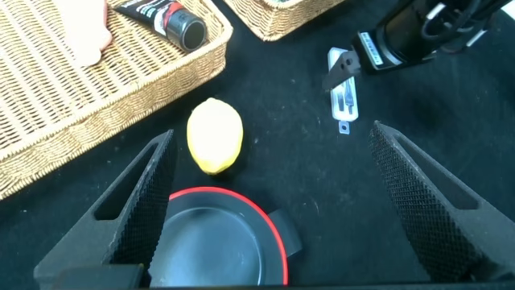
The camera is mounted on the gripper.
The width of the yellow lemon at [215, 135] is 6.7 cm.
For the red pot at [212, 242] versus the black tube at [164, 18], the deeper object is the black tube.
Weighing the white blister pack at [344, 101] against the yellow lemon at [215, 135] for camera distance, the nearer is the yellow lemon.
